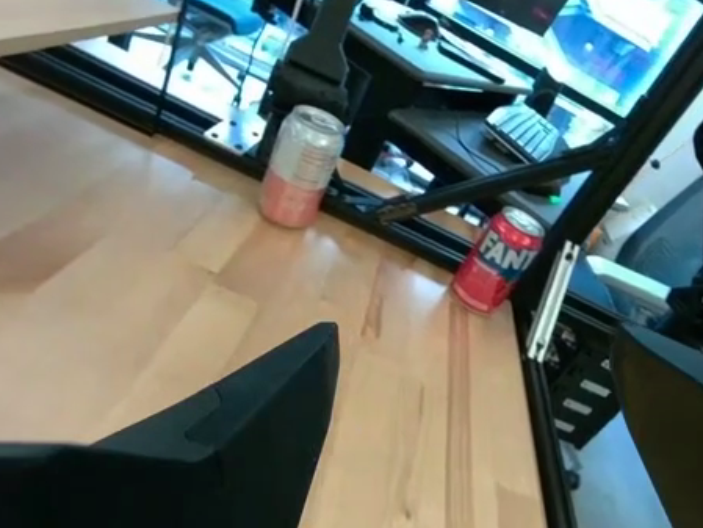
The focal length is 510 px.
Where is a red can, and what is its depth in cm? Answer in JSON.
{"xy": [509, 242], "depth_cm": 55.6}
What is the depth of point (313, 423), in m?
0.09
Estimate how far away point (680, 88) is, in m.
0.53
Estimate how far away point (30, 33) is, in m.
0.33
